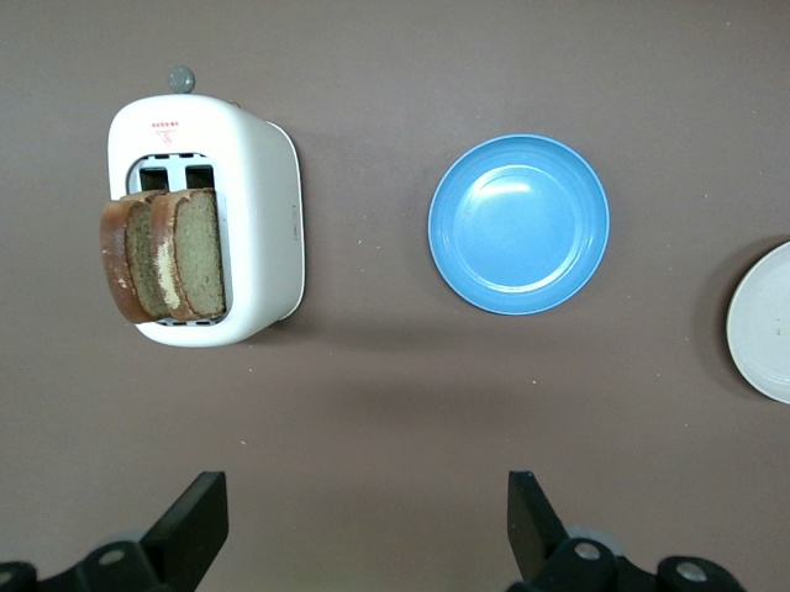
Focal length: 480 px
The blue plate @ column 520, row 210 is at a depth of 54.2 cm.
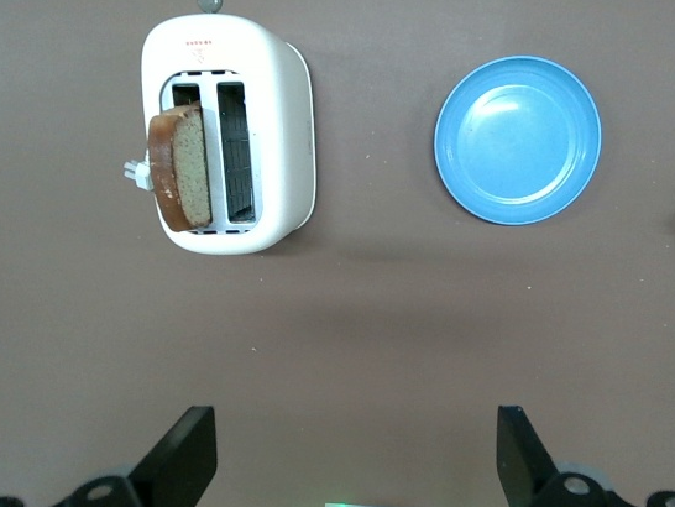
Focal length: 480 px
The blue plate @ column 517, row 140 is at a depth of 58.4 cm.
